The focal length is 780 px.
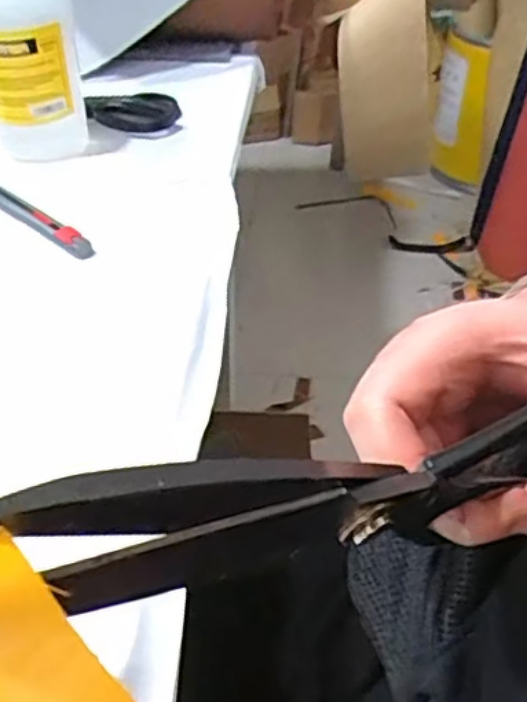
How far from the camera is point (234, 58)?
2.647 feet

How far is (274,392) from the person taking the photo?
154.4cm

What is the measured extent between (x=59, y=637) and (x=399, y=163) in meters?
0.856

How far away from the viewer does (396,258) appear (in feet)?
6.296

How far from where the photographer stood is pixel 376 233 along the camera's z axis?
200.9 centimetres

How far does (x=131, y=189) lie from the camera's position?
26.96 inches

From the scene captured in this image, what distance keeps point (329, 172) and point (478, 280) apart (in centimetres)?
57.8

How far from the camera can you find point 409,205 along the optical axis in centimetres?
201.3

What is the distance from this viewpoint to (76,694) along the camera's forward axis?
104mm

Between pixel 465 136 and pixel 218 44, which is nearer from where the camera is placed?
pixel 218 44

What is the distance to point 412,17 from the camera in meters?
0.805

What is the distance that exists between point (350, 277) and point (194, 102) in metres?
1.251

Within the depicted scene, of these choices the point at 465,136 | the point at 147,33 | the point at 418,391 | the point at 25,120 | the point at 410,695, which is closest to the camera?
the point at 418,391

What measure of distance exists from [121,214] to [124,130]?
7.1 centimetres

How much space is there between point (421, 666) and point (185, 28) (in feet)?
2.157

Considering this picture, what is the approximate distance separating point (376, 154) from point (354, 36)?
5.00 inches

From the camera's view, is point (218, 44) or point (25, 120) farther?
point (218, 44)

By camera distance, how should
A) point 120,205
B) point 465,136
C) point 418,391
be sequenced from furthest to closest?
point 465,136 > point 120,205 > point 418,391

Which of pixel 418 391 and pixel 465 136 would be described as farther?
pixel 465 136

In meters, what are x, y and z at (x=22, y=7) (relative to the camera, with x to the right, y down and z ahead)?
(-0.189, -0.267, 0.615)

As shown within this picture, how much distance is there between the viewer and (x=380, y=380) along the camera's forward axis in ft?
0.848

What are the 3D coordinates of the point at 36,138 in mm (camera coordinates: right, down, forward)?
(-190, -177, 649)

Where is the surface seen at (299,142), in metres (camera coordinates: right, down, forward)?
(0.100, -0.606, 2.344)
